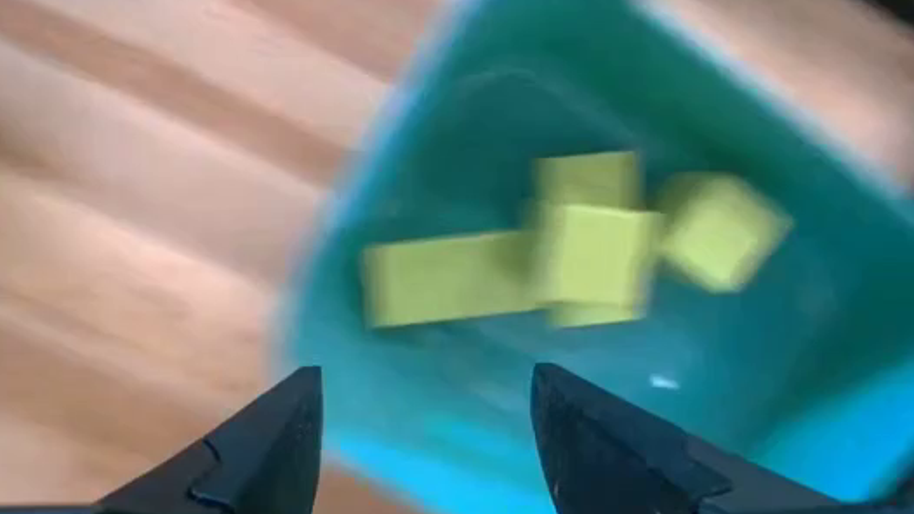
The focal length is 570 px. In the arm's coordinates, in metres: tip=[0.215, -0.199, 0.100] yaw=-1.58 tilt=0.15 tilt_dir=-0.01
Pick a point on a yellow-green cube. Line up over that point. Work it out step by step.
Yellow-green cube: at (725, 226)
Going straight down, the gripper lands at: (409, 287)
Gap right in the image: about 0.100 m
Gap up in the image: about 0.024 m
Image right, in the arm's axes = (cos(yaw), sin(yaw)) = (cos(-1.58), sin(-1.58)) = (-0.009, -1.000)
Image up, in the arm's axes = (-sin(yaw), cos(yaw)) = (1.000, -0.009)
Move = gap right * image right + gap up * image up = 0.100 * (-0.009, -1.000) + 0.024 * (1.000, -0.009) = (0.023, -0.100) m
Goal = tip + move = (0.215, -0.199) + (0.023, -0.100) = (0.238, -0.299) m
Length of the move = sqrt(0.023^2 + (-0.100)^2) = 0.103 m
Lined up to begin with (within 0.02 m)? 0.103 >= 0.02, so no
